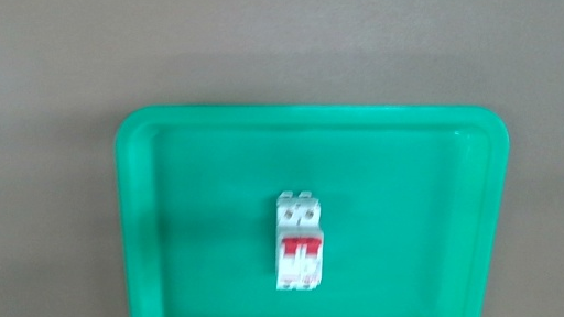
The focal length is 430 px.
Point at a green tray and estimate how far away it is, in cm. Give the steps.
Pixel: (403, 177)
Edge pixels: (125, 241), (491, 241)
Span in pixels = 491 - 125 = 366 px
Real span ≈ 33.0 cm
Distance = focal length × real span / span in pixels = 430 × 33.0 / 366 = 38.8 cm
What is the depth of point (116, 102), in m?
0.381
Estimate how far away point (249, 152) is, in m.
0.388
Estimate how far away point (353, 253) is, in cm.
41.3
